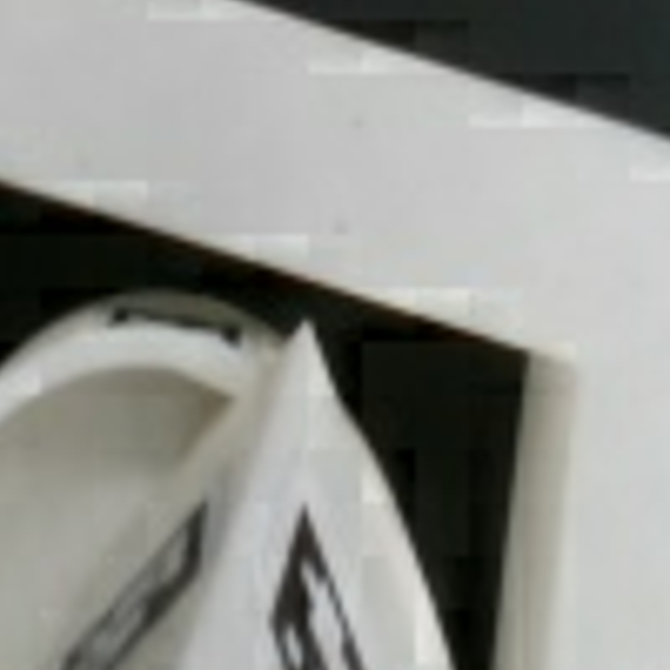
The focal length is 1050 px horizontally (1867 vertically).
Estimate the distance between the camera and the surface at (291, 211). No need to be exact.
The estimated depth of the surface at (291, 211) from the camera is 149mm.
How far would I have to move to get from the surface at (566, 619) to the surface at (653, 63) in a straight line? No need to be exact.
The surface at (566, 619) and the surface at (653, 63) are 59mm apart.
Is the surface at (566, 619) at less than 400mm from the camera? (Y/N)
Y
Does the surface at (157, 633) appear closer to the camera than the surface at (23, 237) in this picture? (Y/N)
Y
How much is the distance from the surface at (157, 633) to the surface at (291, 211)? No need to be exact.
The estimated distance from the surface at (291, 211) to the surface at (157, 633) is 57mm.
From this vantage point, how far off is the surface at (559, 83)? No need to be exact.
The distance from the camera to the surface at (559, 83) is 179mm.
